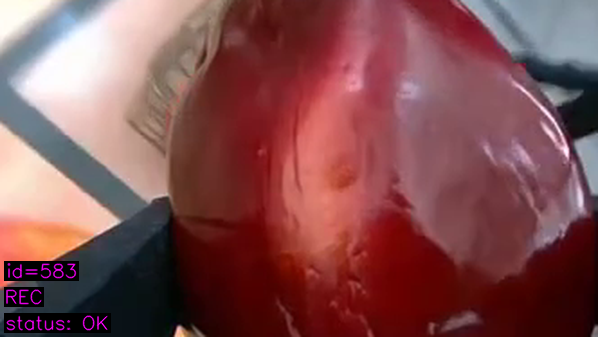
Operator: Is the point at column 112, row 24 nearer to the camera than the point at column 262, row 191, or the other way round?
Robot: the point at column 262, row 191
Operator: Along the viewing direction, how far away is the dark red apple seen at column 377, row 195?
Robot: 8cm
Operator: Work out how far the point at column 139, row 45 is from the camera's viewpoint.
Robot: 53cm
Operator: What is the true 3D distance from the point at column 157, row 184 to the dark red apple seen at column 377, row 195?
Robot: 45cm
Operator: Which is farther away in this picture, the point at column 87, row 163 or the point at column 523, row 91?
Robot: the point at column 87, row 163
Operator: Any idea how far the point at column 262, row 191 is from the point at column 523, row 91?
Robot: 4cm
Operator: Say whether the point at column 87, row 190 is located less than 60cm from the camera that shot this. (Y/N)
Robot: Y
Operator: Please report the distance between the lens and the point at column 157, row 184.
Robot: 51cm
